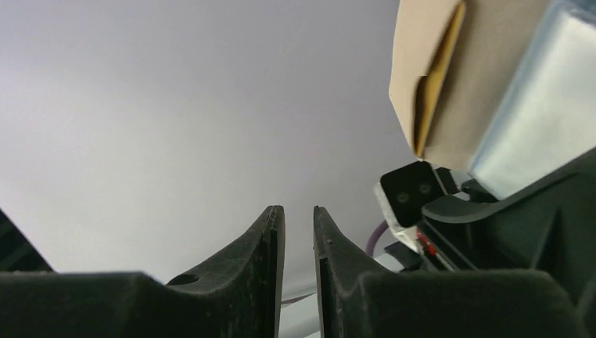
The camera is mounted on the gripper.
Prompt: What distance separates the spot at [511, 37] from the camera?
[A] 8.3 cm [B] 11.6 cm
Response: B

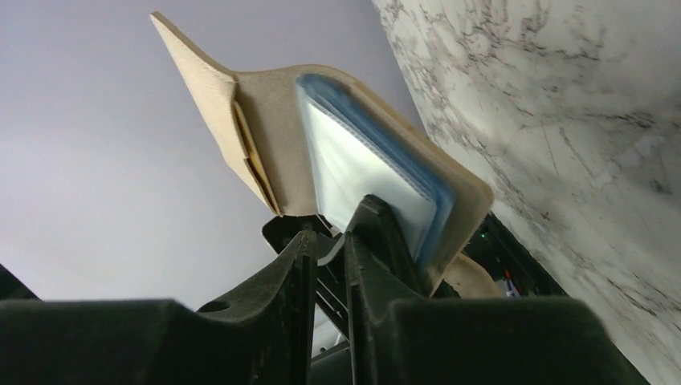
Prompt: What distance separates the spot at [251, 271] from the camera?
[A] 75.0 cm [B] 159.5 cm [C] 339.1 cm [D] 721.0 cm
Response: A

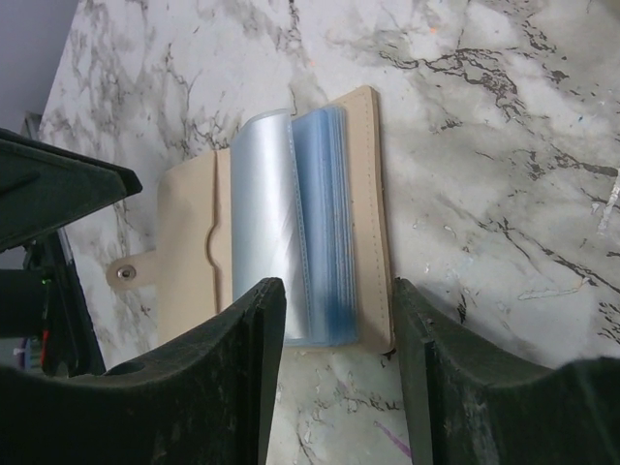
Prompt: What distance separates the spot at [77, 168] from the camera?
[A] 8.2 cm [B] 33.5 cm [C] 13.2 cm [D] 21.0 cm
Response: D

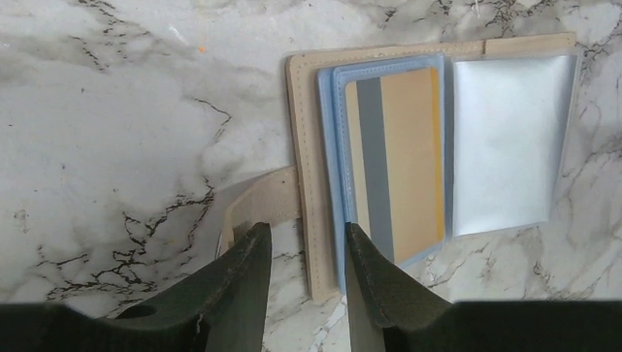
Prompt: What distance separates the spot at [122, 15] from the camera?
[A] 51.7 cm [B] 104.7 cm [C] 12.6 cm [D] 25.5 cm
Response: C

